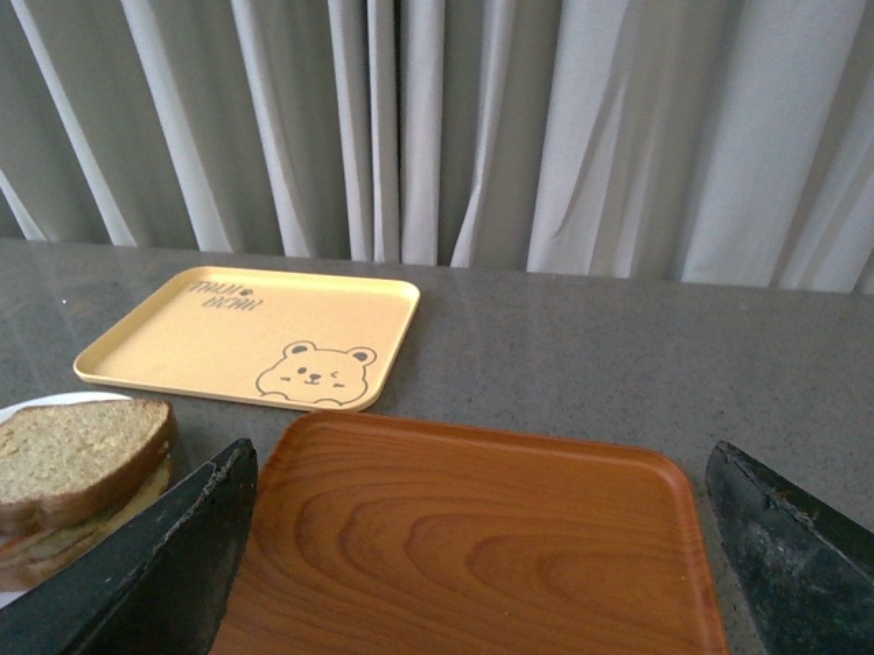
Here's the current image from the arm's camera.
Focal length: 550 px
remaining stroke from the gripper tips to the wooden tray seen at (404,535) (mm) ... 170
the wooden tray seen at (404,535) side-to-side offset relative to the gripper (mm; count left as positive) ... 30
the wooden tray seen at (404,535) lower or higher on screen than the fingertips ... lower
